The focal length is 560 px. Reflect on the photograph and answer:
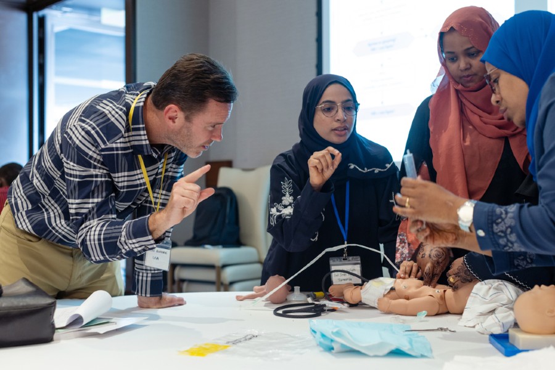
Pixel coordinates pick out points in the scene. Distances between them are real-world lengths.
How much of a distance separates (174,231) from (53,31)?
109 inches

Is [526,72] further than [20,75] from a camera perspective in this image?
No

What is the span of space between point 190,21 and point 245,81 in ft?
3.13

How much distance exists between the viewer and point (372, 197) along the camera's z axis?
212 cm

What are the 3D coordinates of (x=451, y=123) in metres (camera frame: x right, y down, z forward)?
(0.57, -0.20, 1.85)

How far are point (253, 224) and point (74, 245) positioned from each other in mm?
2808

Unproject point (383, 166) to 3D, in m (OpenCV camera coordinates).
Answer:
(0.40, -0.07, 2.14)

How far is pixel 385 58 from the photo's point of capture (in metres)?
3.97

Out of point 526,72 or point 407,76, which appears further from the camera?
point 407,76

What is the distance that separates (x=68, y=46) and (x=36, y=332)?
599 centimetres

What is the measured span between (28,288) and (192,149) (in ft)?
2.37

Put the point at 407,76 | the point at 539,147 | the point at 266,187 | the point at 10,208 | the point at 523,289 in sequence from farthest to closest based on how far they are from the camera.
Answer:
1. the point at 266,187
2. the point at 407,76
3. the point at 10,208
4. the point at 523,289
5. the point at 539,147

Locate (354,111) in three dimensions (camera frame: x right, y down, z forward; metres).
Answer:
(0.30, -0.28, 2.16)

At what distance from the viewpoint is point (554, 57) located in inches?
50.2

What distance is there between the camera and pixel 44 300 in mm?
1278

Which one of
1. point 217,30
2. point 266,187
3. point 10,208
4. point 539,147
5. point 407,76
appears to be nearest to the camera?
point 539,147

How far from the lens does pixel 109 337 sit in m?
1.38

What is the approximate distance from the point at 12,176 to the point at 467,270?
3.30 metres

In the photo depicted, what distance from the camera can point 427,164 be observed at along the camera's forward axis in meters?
1.89

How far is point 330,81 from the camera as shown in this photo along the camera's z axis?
217 centimetres

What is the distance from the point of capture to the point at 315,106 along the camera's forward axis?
2176 millimetres

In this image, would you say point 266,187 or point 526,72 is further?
point 266,187

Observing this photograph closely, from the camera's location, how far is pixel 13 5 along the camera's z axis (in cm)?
609
